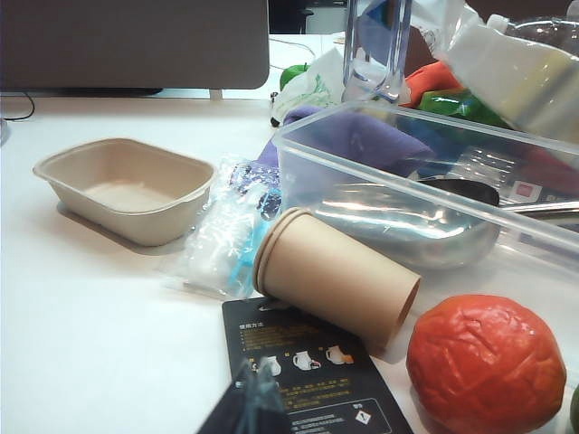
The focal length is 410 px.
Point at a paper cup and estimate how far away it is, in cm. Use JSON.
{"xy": [334, 287], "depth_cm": 26.1}
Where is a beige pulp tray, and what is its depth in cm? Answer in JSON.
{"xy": [127, 187], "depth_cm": 46.0}
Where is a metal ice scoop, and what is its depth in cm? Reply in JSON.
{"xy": [398, 222], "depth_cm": 28.9}
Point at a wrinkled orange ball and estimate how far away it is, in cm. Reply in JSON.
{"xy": [484, 361], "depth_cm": 19.5}
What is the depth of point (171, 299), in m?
0.312
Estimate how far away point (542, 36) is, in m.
0.413
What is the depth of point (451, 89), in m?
0.505
